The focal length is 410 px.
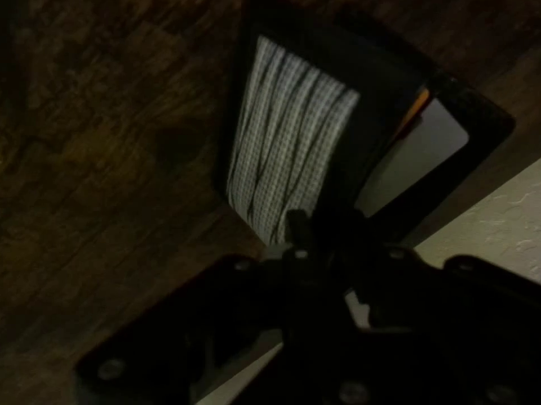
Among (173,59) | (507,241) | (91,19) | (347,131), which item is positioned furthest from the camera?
(507,241)

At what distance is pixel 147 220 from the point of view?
24.4 centimetres

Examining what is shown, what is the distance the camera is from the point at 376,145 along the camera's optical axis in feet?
0.46

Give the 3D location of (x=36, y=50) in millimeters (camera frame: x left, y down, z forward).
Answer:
(95, -62, 165)

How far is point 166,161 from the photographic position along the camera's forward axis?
22.0 centimetres

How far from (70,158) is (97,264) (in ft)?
0.27

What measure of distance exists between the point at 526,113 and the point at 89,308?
1.053 feet

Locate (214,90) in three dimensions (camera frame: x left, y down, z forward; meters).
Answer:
(0.027, -0.055, 0.201)

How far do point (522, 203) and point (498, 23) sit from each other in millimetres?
163

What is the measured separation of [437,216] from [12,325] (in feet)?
1.03

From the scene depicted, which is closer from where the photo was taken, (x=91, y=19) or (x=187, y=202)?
(x=91, y=19)

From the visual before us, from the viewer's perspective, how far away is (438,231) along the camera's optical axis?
13.49 inches

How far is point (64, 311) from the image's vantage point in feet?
0.91

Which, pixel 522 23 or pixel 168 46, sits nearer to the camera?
pixel 168 46

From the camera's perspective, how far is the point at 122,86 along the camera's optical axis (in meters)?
0.19

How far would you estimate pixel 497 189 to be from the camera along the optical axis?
0.33m

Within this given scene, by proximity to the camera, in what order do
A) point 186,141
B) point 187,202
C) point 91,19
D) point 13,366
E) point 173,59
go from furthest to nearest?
point 13,366 > point 187,202 > point 186,141 > point 173,59 > point 91,19

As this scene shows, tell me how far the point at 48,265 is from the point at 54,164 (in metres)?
0.08

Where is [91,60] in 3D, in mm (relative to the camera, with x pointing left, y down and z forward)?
(77, -61, 174)

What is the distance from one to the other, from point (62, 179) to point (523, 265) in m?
0.32

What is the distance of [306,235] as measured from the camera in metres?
0.14

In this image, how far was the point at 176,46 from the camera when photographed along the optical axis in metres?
0.18

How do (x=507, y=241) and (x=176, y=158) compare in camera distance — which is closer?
(x=176, y=158)
